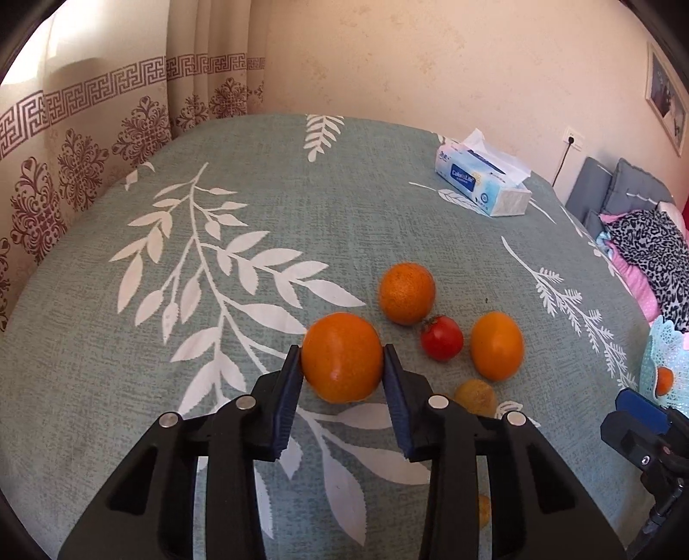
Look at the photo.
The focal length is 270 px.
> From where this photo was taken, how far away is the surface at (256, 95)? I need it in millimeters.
It's 758 millimeters away.
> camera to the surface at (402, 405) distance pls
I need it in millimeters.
It's 79 millimeters away.
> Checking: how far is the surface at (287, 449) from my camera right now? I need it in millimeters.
That's 110 millimeters.
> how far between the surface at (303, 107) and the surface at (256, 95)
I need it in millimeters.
Estimated: 197 millimeters.
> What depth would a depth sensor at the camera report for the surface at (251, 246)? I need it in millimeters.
I'd estimate 197 millimeters.
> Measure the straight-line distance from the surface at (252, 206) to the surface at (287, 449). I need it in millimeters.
My estimate is 202 millimeters.
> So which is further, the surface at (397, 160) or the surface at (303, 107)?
The surface at (303, 107) lies farther out.
